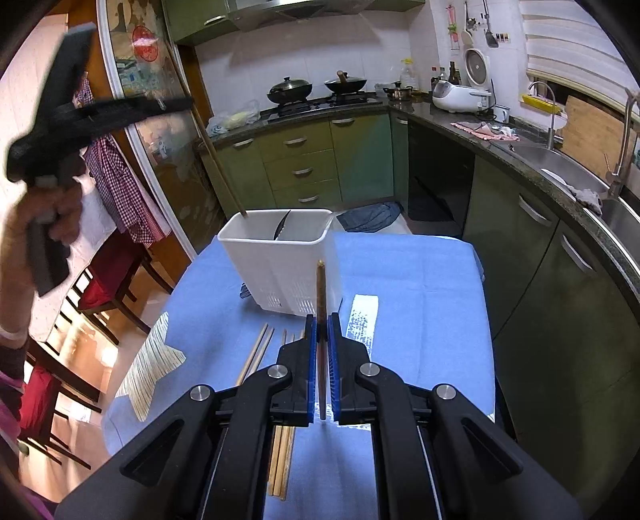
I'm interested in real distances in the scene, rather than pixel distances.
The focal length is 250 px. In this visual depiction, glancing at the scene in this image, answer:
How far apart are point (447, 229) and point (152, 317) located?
1.936 m

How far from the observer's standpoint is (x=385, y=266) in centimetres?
42.9

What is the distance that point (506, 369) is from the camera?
667mm

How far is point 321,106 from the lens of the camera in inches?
55.54

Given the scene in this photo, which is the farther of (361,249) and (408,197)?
(408,197)

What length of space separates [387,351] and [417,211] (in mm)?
1298

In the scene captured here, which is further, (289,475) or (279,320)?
(279,320)

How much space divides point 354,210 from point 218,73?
1642 mm

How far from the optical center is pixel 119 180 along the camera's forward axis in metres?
0.866

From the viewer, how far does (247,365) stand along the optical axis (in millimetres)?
334

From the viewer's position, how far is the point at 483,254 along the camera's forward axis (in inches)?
31.01

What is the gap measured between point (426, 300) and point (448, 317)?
46 mm

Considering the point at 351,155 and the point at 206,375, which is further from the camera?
the point at 351,155

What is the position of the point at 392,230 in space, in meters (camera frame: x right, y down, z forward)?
(0.524, -0.236, 1.676)

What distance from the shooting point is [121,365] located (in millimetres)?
1189

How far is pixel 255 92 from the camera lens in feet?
5.300

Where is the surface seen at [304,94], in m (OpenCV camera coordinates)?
(-0.094, -1.173, 1.409)
